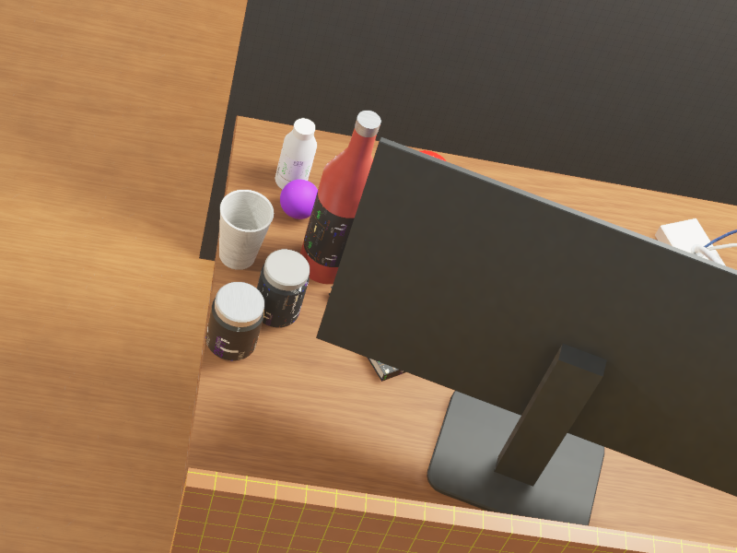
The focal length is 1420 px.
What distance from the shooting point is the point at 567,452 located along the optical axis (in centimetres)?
188.9

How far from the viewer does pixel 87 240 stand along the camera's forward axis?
2743mm

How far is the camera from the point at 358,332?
69.01 inches

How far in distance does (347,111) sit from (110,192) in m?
0.64

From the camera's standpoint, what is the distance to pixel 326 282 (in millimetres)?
1980

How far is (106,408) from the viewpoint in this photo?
99.73 inches

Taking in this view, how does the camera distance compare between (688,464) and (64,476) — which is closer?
(688,464)

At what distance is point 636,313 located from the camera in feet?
5.18

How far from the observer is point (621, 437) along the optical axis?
1.76 meters

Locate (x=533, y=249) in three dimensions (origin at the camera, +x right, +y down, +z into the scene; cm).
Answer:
(18.1, -3.0, 154.8)

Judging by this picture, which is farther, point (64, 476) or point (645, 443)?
point (64, 476)

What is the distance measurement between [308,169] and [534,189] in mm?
368

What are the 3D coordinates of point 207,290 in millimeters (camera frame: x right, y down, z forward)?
(-310, 28, 2731)

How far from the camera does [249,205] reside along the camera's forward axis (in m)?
1.94

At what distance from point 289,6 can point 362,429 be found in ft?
2.45

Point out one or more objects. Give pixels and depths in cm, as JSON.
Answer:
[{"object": "cup", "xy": [243, 227], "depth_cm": 197.1}, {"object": "bottle", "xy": [297, 153], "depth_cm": 200.3}]

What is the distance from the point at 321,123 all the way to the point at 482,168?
38.8cm

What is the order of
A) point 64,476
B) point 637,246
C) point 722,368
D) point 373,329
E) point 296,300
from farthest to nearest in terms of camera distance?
point 64,476 → point 296,300 → point 373,329 → point 722,368 → point 637,246
